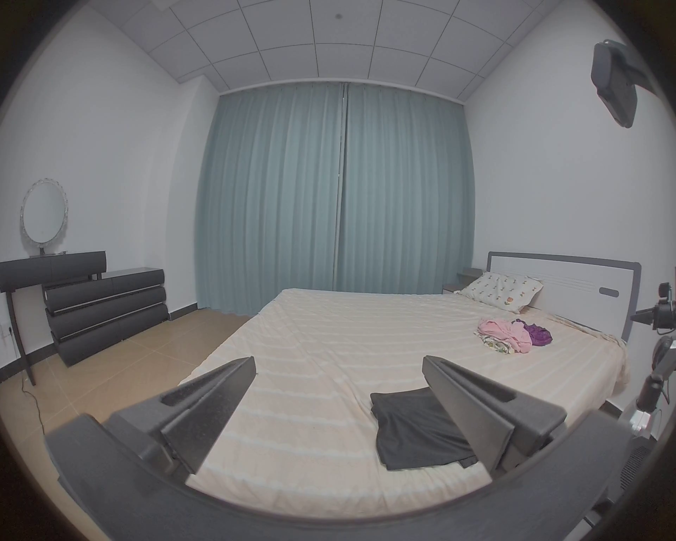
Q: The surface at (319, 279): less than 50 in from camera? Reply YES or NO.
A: NO
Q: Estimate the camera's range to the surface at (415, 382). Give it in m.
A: 0.453 m
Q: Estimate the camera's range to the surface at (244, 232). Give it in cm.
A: 185.4 cm
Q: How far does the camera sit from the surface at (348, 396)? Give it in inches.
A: 15.8 in
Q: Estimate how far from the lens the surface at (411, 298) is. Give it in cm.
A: 145.3 cm
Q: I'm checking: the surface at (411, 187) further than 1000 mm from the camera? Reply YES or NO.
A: YES
